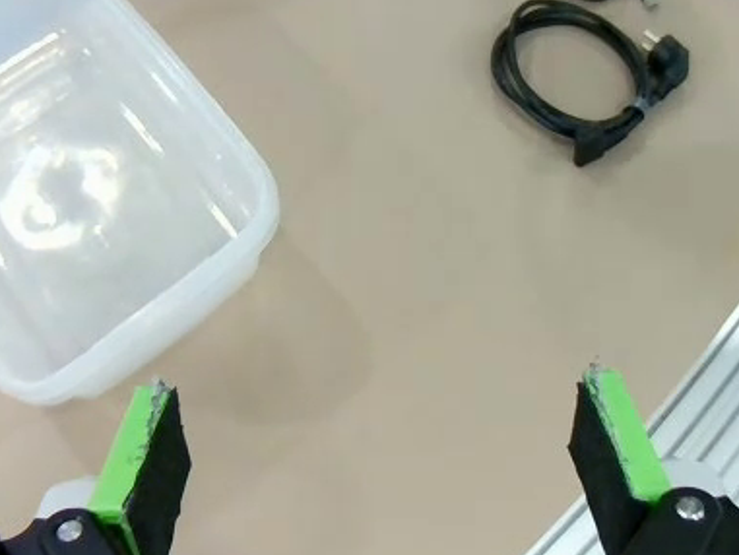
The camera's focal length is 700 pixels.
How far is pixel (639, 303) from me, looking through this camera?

52.7 cm.

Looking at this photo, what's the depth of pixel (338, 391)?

49.0 cm.

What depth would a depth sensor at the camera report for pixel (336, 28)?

59.1 cm.

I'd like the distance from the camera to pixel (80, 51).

55.1 cm.

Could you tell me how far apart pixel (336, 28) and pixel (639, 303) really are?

34.7 cm.

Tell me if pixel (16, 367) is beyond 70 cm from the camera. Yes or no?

No.

